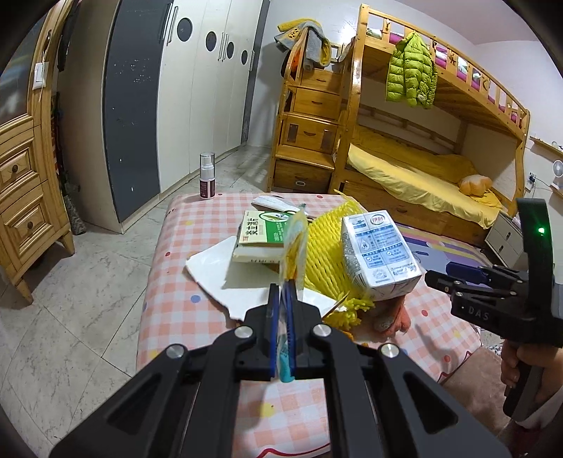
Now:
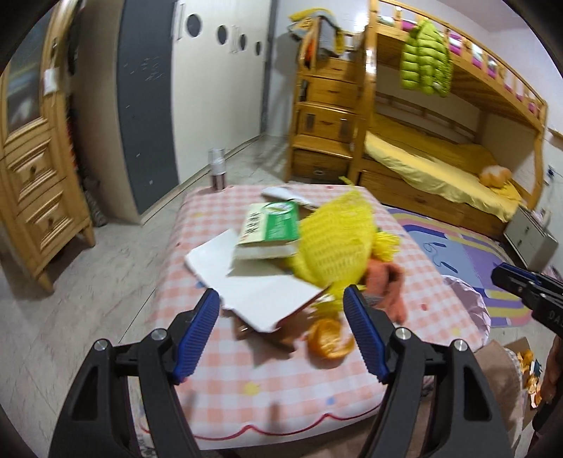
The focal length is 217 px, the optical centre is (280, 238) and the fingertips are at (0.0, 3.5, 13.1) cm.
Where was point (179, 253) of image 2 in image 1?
[169, 263]
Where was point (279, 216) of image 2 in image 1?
[278, 224]
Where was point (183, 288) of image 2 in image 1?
[177, 302]
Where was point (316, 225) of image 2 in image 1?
[318, 234]
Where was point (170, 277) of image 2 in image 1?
[161, 289]
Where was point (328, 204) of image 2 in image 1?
[327, 213]
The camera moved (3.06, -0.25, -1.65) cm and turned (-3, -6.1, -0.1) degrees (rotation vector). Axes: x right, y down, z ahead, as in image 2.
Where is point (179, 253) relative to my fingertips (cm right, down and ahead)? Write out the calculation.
Same point in image 1: (169, 263)
Lens distortion: too large to triangulate
Depth by eye ≈ 30.5 cm
Right of the camera ≈ -15.4 cm
Down from the camera ≈ 2.3 cm
Offset = (right, down, depth) − fingertips = (-15.4, 2.3, 30.5) − (0.0, 3.5, 13.1) = (-15.4, -1.2, 17.4) cm
If I closed now, would that point be between the fingertips? no
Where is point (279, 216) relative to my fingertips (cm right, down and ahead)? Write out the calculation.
Same point in image 1: (278, 224)
Lens distortion: small
With the camera's turn undone = (278, 224) rotated by (3, 6.1, 0.1) degrees = (301, 212)
Shift in x = 301 − 279 = 22 px
Pixels from centre = 301 − 280 = 21 px
Depth = (focal length × move right − pixels from centre × move ahead) / shift = (217 × 3.06 − 21 × (-1.65)) / 22 = (664.02 − (-34.65)) / 22 = 698.67 / 22 = 31.8 cm
Right of the camera = (x − centre x) × depth / focal length = (279 − 280) × 31.8 / 217 = -0.1 cm
Down from the camera = (y − centre y) × depth / focal length = (216 − 238) × 31.8 / 217 = -3.2 cm
Offset = (right, down, depth) − fingertips = (-0.1, -3.2, 31.8) − (0.0, 3.5, 13.1) = (-0.1, -6.7, 18.7) cm
If I closed now, would that point be between the fingertips? no
